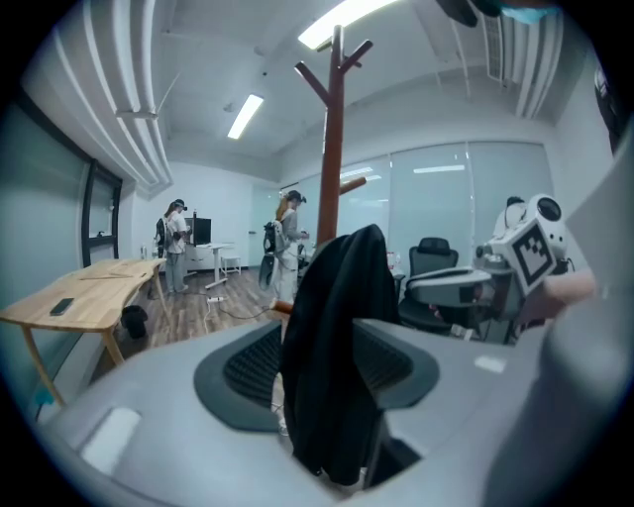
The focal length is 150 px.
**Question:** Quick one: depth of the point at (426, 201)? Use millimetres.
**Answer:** The point at (426, 201) sits 1745 millimetres from the camera.

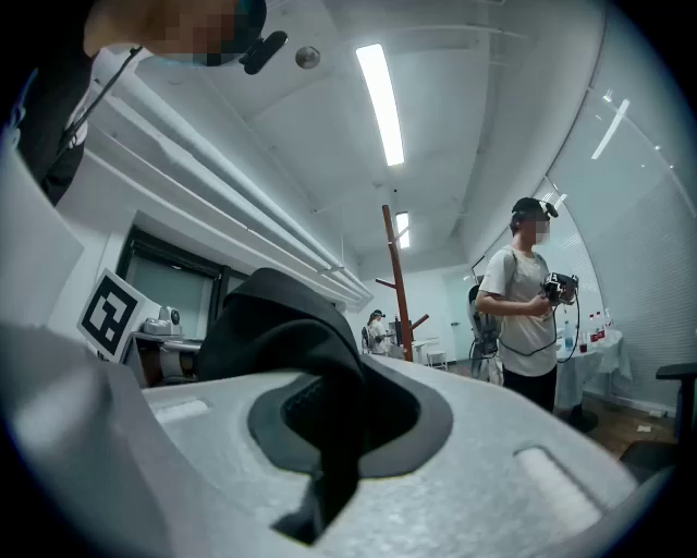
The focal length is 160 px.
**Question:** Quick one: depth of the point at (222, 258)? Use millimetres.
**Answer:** The point at (222, 258) sits 1361 millimetres from the camera.

